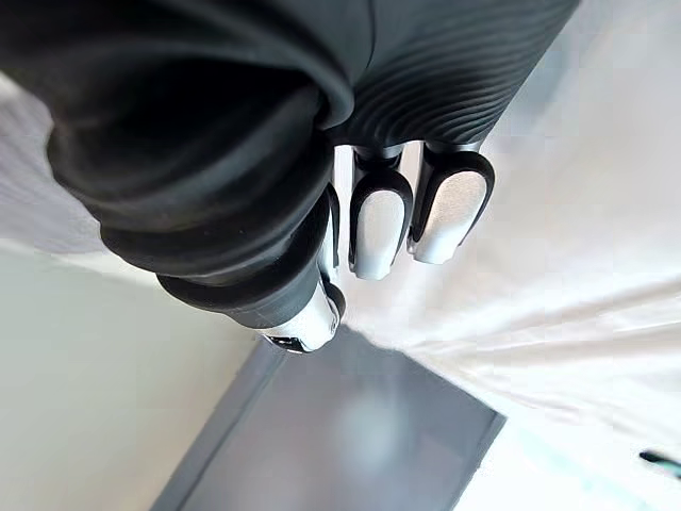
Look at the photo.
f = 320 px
The distance from the camera to the spot at (200, 128) is 1.6 inches.
Between the spot at (580, 279) and the spot at (598, 75), the lens is nearest to the spot at (598, 75).
The spot at (665, 181) lies at roughly 5.1 inches from the camera.
The spot at (258, 275) appears at a camera distance of 2.5 inches.
From where the picture was taken, the spot at (279, 297) is about 2.7 inches away.
The camera sees the spot at (570, 150) at a depth of 5.7 inches.
